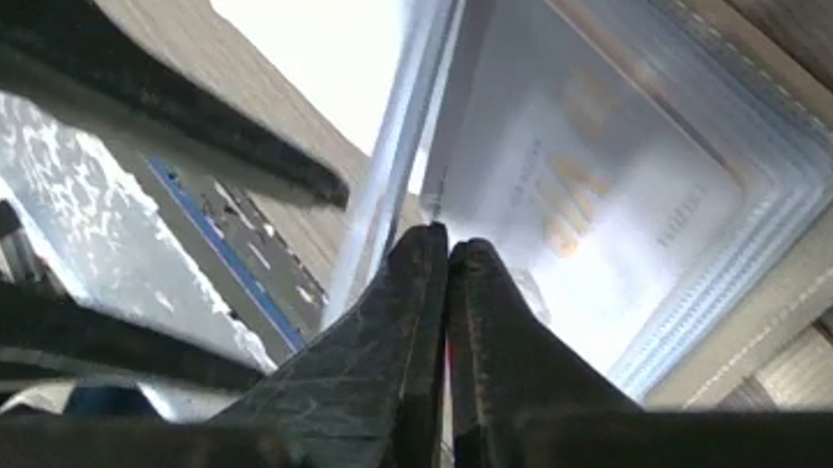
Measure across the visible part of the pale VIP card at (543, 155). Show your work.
Real size ≈ 5.3 cm
Edge pixels: (450, 66), (677, 282)
Size in the image = sqrt((677 - 450)^2 + (282 - 66)^2) = 313 px
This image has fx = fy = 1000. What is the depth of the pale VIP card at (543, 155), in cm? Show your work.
Distance from the camera = focal length * real size / size in the image = 1000 * 5.3 / 313 = 16.9 cm
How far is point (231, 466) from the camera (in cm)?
3.3
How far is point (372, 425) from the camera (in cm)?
7.8
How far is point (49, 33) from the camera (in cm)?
14.2
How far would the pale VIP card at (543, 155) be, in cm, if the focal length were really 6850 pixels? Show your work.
Distance from the camera = focal length * real size / size in the image = 6850 * 5.3 / 313 = 116.0 cm
